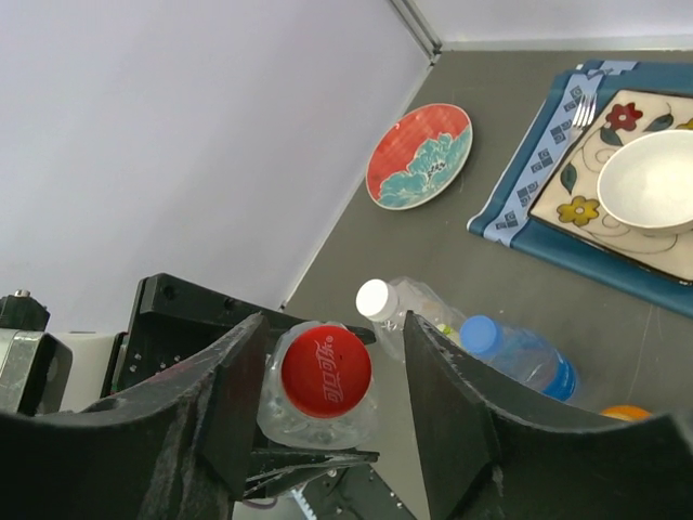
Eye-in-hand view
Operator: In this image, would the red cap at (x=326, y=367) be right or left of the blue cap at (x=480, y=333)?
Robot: left
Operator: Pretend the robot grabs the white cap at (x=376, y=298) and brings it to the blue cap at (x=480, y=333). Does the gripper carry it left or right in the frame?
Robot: right
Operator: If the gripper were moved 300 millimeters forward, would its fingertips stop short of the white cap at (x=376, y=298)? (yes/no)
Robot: no
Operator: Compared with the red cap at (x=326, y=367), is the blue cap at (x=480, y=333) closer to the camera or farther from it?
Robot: farther
